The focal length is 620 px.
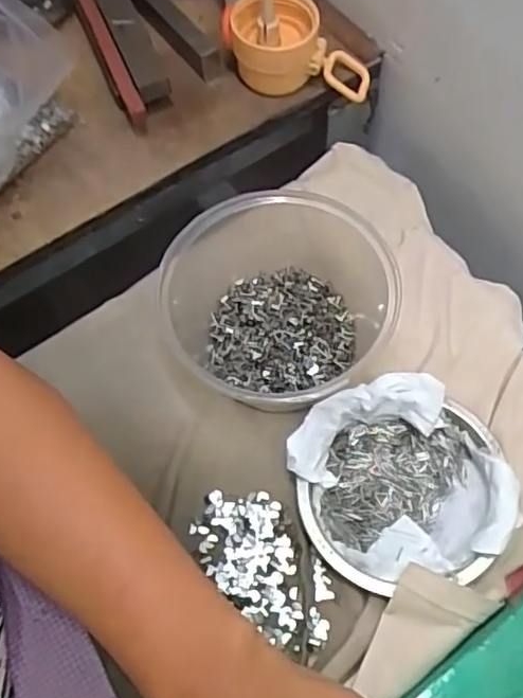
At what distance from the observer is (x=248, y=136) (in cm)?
48.3

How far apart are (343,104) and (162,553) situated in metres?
0.384

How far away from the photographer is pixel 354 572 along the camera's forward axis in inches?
13.72

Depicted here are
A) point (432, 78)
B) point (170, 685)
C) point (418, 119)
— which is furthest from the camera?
point (418, 119)

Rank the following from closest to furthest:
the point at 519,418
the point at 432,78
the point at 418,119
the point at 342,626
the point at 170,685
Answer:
the point at 170,685
the point at 342,626
the point at 519,418
the point at 432,78
the point at 418,119

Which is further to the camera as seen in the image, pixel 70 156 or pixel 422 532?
pixel 70 156

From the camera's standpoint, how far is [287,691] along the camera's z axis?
0.259 m

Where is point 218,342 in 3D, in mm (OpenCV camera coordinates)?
(-29, -4, 433)

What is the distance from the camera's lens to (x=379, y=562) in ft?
1.176

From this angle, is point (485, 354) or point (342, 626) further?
point (485, 354)

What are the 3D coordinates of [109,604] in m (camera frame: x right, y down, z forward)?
(-0.066, 0.111, 0.274)

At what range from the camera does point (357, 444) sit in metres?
0.404

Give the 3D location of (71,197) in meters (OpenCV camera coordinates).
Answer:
(-0.138, -0.110, 0.461)

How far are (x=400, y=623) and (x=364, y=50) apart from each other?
437mm

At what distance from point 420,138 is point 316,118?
9.2 centimetres

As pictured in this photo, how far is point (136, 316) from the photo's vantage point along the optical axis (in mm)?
443

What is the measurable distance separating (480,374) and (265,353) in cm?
14.6

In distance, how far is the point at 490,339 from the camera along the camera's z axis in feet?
1.410

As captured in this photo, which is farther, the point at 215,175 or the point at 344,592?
the point at 215,175

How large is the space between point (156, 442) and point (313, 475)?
4.29 inches

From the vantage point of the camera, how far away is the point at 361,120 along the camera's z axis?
0.554 m

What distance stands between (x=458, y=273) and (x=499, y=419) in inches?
4.88

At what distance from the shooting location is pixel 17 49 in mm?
448
